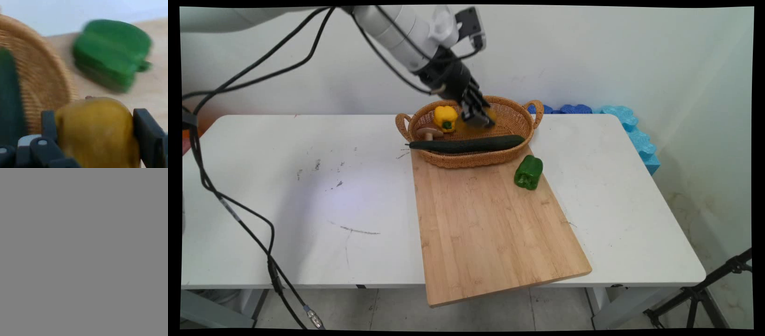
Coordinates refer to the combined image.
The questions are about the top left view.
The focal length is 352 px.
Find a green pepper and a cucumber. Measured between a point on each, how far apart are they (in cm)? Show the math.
Green pepper: at (110, 54), depth ≈ 38.1 cm
Cucumber: at (5, 95), depth ≈ 39.7 cm
Difference across the image ≈ 12.3 cm
Depth difference = 39.7 - 38.1 = 1.6 cm
Straight-line distance = sqrt(difference across the image^2 + depth difference^2) = sqrt(12.3^2 + 1.6^2) = 12.4 cm
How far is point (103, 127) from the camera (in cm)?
17.9
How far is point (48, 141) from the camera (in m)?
0.149
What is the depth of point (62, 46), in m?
0.457
